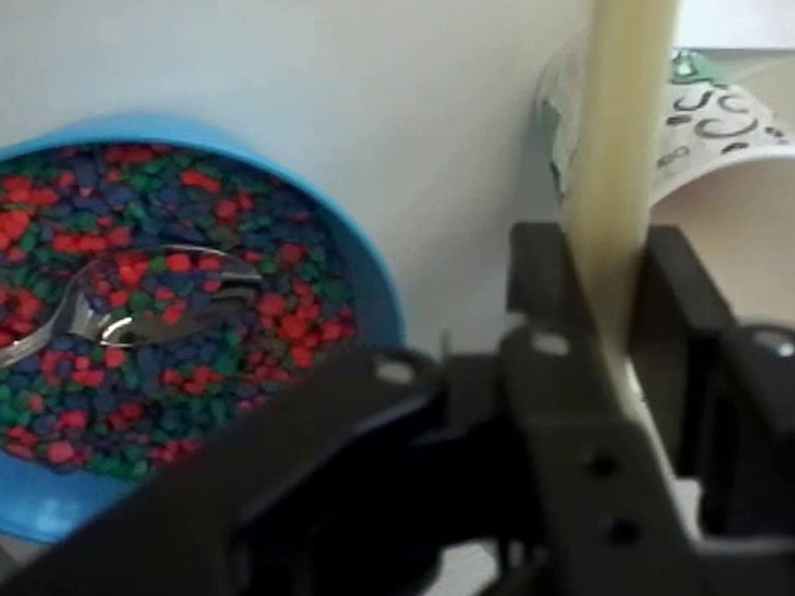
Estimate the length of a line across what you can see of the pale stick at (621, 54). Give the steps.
Physical size ≈ 1.1 cm
Endpoints: (586, 50), (669, 61)
Apparent size = √((669 - 586)² + (61 - 50)²) = 84 px
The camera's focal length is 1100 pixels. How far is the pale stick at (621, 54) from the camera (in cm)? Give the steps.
Depth = focal length × physical size / apparent size = 1100 × 1.1 / 84 = 14.4 cm
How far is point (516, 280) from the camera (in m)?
0.156
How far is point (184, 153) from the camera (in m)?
0.338
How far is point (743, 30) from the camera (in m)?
0.377
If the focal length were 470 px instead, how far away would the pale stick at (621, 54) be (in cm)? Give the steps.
Depth = focal length × physical size / apparent size = 470 × 1.1 / 84 = 6.2 cm
